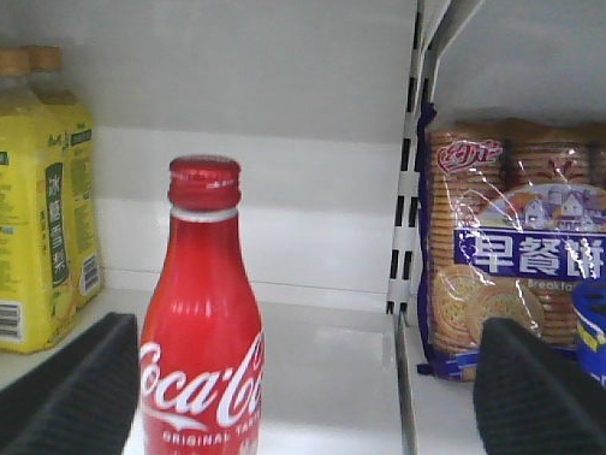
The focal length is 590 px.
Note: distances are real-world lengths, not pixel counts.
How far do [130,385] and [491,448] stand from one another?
0.068 metres

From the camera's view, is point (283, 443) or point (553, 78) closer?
point (283, 443)

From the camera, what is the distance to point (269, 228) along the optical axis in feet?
1.727

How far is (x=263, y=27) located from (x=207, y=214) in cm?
28.9

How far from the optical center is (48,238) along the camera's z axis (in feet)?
1.434

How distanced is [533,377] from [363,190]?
0.415m

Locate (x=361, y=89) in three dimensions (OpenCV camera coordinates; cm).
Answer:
(4.7, -11.2, 47.9)

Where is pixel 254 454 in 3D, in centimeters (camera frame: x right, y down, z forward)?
(-2.1, 9.9, 26.5)

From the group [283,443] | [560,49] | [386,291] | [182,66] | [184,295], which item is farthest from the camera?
[386,291]

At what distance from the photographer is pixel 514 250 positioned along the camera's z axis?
408 millimetres

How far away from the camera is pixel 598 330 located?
0.938 ft

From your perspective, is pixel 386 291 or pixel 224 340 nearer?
pixel 224 340

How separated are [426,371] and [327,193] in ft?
0.550

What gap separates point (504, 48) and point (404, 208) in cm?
15.1

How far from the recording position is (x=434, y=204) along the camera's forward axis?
0.430m

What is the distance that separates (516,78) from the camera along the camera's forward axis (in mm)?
450

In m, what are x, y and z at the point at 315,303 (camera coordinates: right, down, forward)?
(0.012, 0.070, 0.544)

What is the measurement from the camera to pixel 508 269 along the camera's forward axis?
410 millimetres

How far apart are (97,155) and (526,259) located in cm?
36.1

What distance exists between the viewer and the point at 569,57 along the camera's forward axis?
1.446 ft

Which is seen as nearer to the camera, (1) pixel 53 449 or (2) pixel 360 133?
(1) pixel 53 449

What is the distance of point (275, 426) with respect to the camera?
375mm

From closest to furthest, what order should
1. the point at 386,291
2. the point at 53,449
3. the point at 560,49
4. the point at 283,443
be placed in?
the point at 53,449, the point at 283,443, the point at 560,49, the point at 386,291
